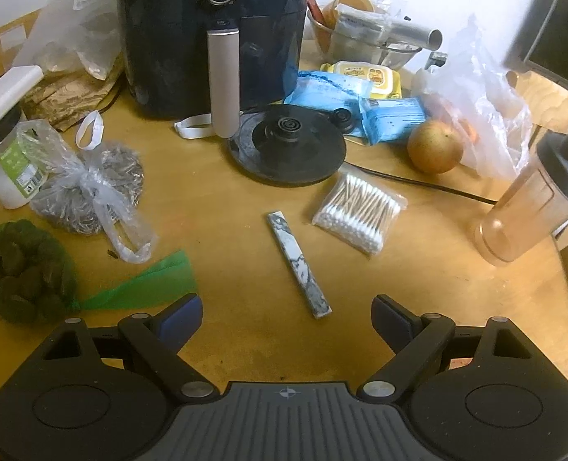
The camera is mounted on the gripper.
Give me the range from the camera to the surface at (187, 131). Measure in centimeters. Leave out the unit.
34.3
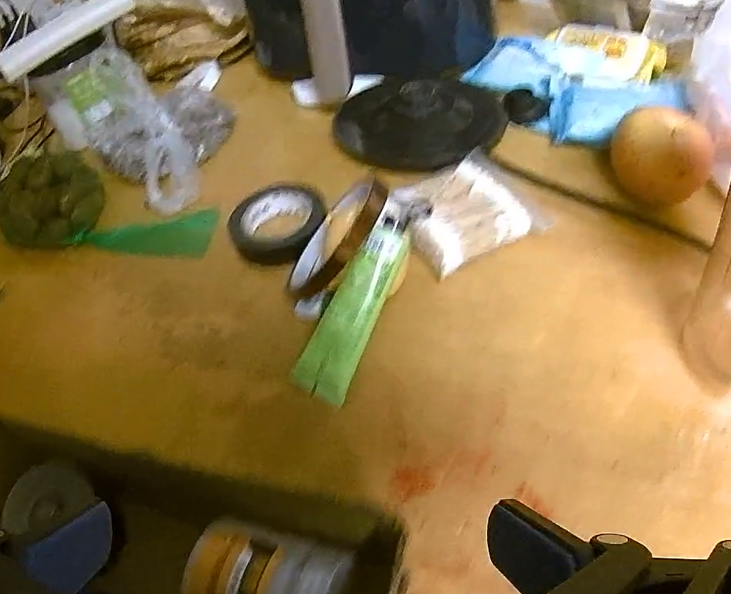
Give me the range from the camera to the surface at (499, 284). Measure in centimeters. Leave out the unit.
35.6
